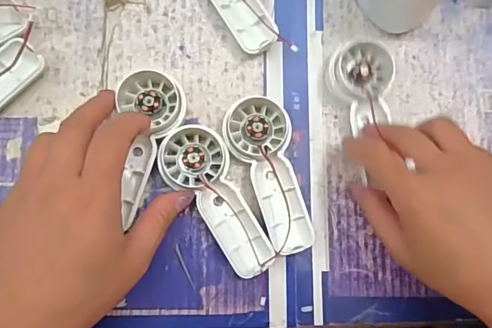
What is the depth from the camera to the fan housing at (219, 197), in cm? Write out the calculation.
Edges: (172, 131), (273, 261)
Actual size across the view ≈ 11.4 cm
Size in the image = sqrt((273 - 172)^2 + (261 - 131)^2) = 165 px
Focal length ≈ 450 px
Distance = focal length * actual size / size in the image = 450 * 11.4 / 165 = 31.1 cm
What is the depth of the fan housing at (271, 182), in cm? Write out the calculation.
Edges: (246, 97), (298, 253)
Actual size across the view ≈ 11.6 cm
Size in the image = sqrt((298 - 246)^2 + (253 - 97)^2) = 164 px
Distance = focal length * actual size / size in the image = 450 * 11.6 / 164 = 31.8 cm
